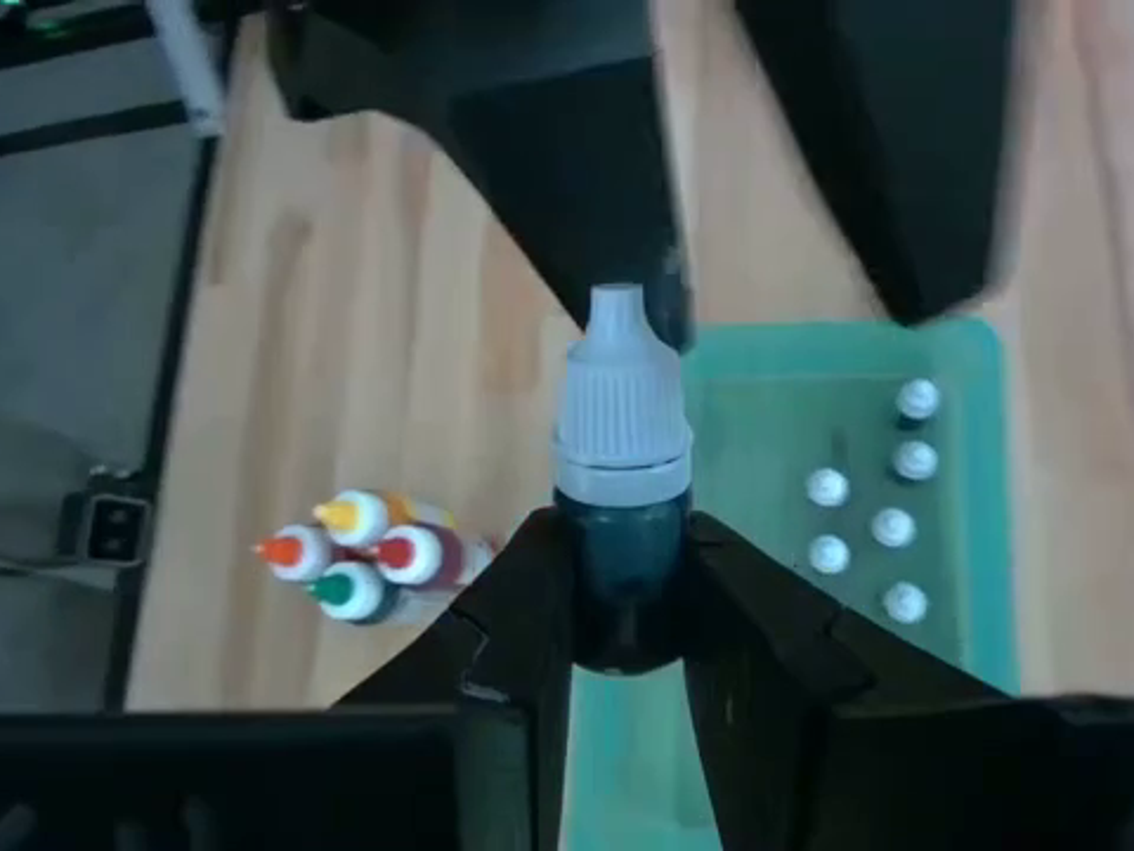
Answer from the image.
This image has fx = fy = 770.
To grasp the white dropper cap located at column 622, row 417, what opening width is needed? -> 0.6 inches.
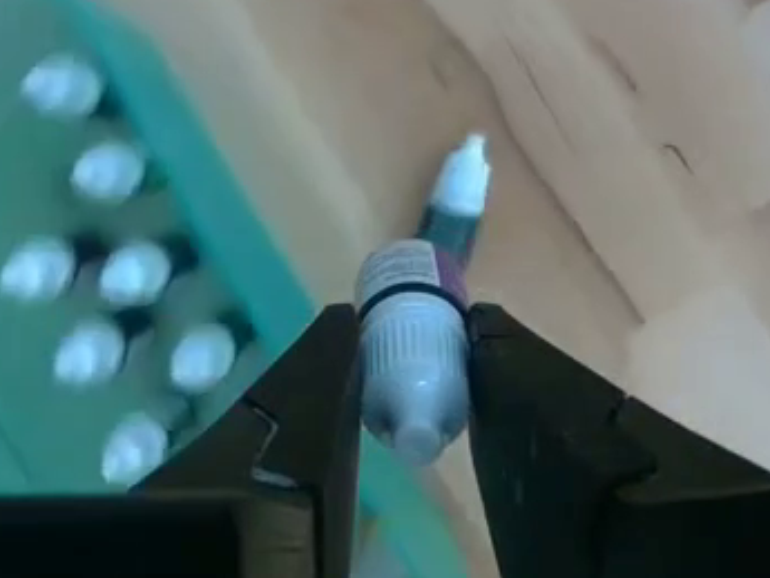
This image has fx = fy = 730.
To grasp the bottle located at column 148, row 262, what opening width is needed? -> 0.8 inches.
